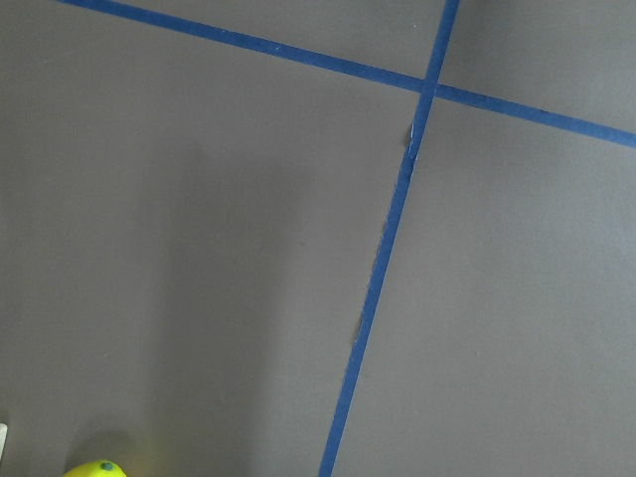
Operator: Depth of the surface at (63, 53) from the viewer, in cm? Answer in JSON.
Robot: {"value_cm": 35.1}
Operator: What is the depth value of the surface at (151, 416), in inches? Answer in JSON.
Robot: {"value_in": 14.2}
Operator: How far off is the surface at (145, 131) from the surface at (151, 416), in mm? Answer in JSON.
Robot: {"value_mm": 222}
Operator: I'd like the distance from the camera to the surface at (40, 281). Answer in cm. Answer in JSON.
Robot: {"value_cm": 35.8}
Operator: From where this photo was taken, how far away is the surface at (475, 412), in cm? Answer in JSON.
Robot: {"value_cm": 35.4}
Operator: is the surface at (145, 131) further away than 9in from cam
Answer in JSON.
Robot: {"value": true}
